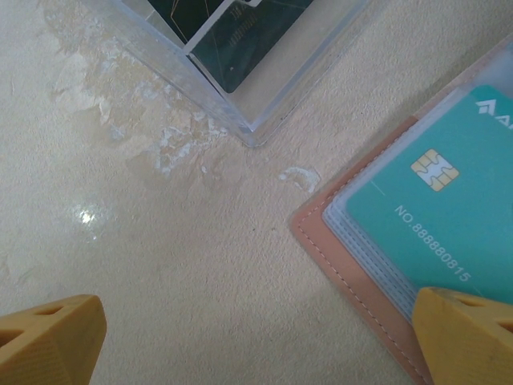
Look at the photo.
For someone looking through this camera's viewfinder, is the teal credit card seen at (436,220) on their left or right?
right

Which vertical line of a 3x3 composition grid lies farther from the teal credit card seen at (436,220): right or left?
left

